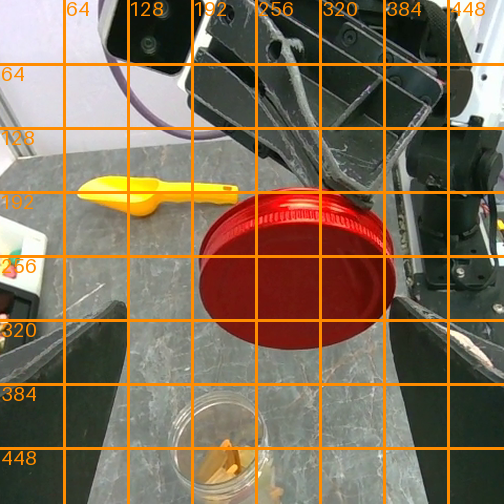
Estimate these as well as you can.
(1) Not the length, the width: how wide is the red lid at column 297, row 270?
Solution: 0.058 metres
